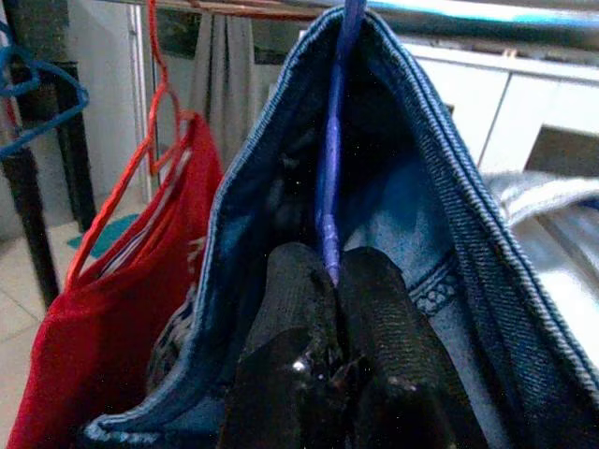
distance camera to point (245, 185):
0.11 m
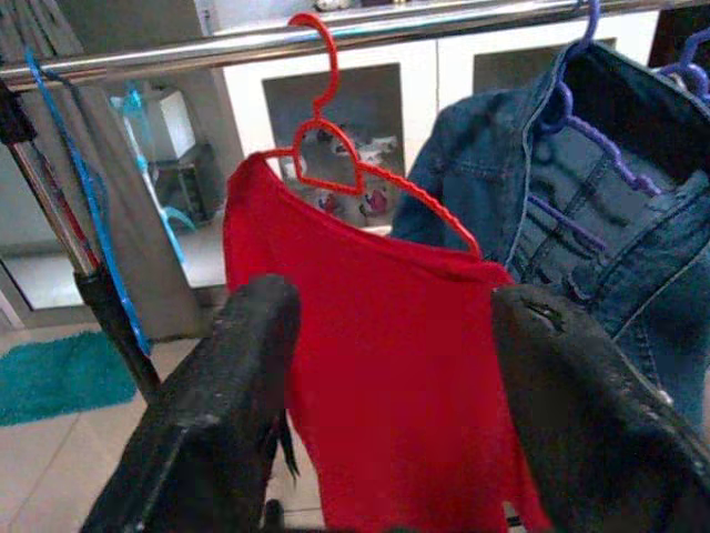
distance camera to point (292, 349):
0.09 m
